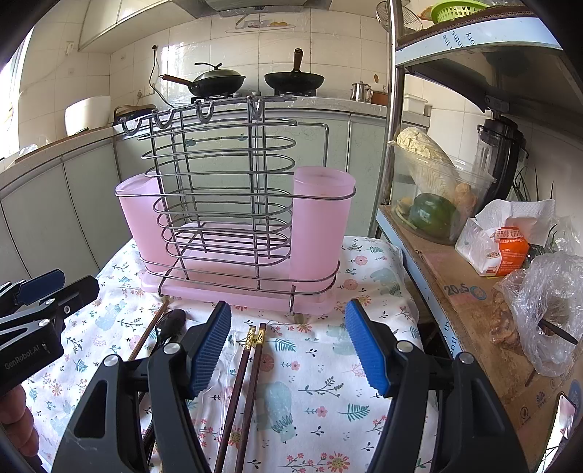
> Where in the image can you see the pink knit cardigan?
can't see any pink knit cardigan
> Between the spot at pixel (396, 177) and the spot at pixel (298, 386), what's closest to the camera?
spot at pixel (298, 386)
> Can you see the steel post?
yes
